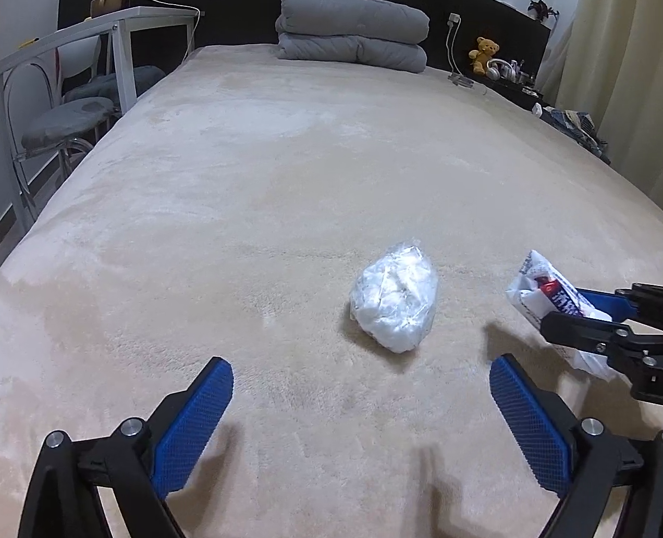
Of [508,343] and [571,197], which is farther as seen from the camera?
[571,197]

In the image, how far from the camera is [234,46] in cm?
120.3

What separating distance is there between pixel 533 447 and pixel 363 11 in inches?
54.78

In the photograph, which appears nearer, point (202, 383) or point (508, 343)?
point (202, 383)

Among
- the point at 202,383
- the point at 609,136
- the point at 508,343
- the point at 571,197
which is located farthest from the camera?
the point at 609,136

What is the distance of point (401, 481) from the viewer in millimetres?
131

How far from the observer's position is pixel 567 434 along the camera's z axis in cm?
5.7

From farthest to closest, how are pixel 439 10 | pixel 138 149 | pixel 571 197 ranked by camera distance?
pixel 439 10 → pixel 571 197 → pixel 138 149

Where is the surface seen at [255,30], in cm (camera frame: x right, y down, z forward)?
(-41.7, -119.1, 127.1)

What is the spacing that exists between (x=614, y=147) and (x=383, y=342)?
1814mm

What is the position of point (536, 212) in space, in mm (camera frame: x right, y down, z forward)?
(254, -72, 340)

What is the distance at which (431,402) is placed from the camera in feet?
0.539

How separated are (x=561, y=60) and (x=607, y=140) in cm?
67.2

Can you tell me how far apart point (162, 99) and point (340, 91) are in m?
0.391

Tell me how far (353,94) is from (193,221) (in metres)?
0.560

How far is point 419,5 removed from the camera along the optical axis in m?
1.282

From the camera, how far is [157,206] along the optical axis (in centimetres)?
25.1

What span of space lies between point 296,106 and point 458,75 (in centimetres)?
113.2

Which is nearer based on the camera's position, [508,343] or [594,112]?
[508,343]

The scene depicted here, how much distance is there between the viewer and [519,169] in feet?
1.450

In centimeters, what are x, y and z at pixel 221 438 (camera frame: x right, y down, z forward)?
(-5.6, 8.3, 13.8)

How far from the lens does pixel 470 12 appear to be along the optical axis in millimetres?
1314

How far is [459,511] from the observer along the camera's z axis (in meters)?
0.119
